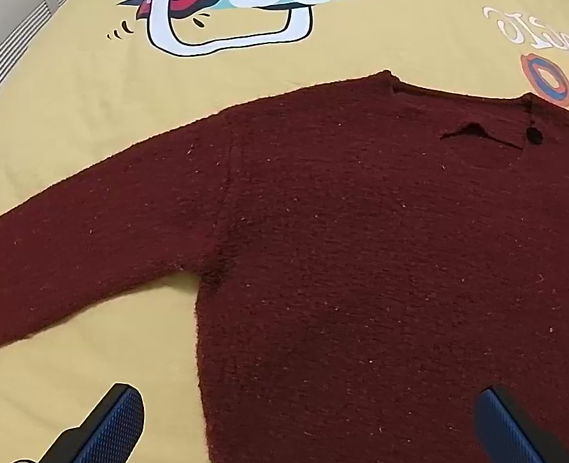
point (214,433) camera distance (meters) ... 0.26
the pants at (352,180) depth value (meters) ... can't see any pants
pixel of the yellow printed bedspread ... (431,28)
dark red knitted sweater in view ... true
